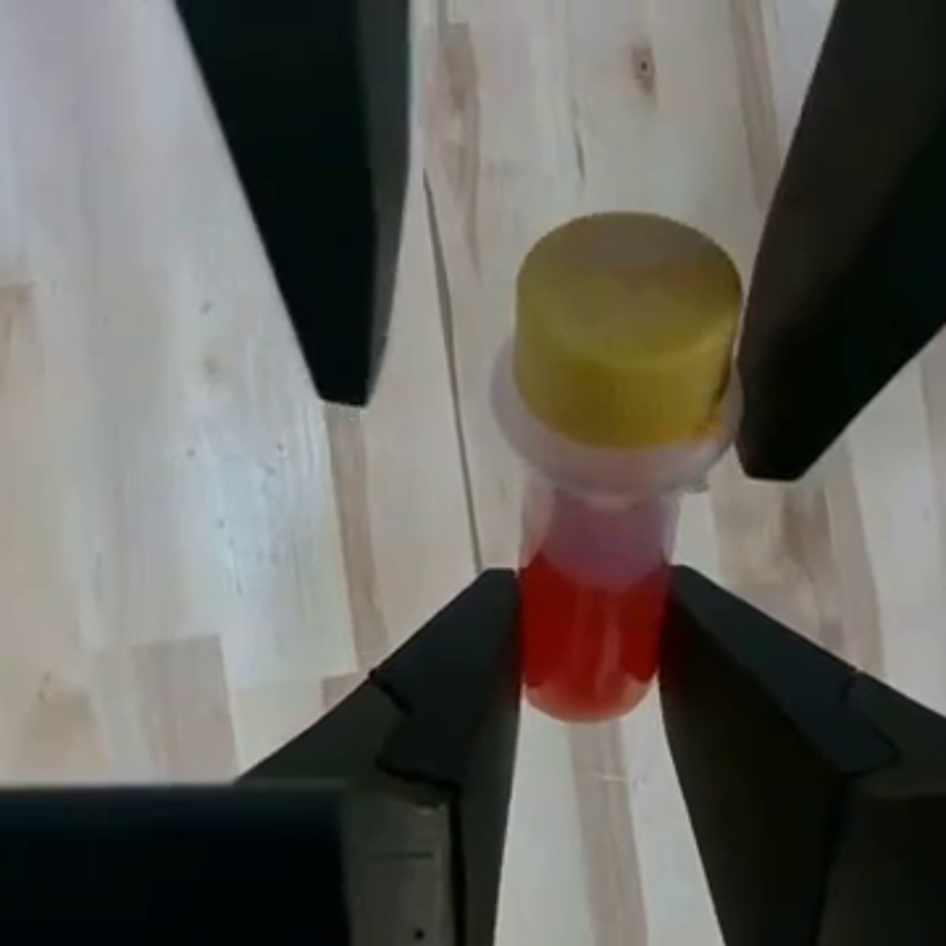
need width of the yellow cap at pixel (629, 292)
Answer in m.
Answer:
0.015 meters.
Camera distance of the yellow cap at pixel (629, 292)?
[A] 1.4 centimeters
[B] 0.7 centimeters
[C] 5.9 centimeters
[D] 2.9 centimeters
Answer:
[C] 5.9 centimeters
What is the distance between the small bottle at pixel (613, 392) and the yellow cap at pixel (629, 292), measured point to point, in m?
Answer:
0.007 meters.
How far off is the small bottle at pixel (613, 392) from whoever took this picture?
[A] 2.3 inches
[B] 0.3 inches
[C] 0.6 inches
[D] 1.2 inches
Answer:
[A] 2.3 inches
